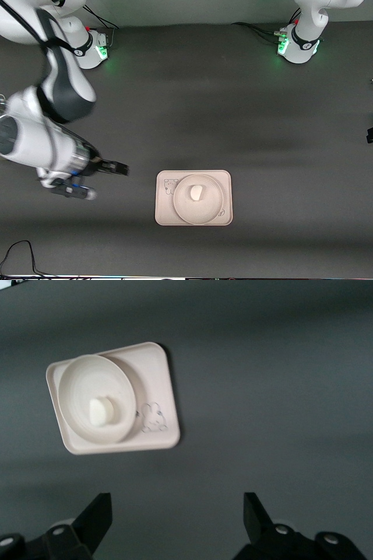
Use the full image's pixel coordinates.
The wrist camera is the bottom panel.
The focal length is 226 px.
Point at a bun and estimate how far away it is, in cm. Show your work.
Position in the image: (100, 411)
Endpoints: (101, 398), (101, 426)
Apparent size = 426 - 398 = 28 px
Physical size ≈ 6.2 cm
Depth = focal length · physical size / apparent size = 226 · 6.2 / 28 = 50.0 cm
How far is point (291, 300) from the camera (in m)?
0.373
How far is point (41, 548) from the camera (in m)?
0.100
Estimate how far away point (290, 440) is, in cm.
42.4
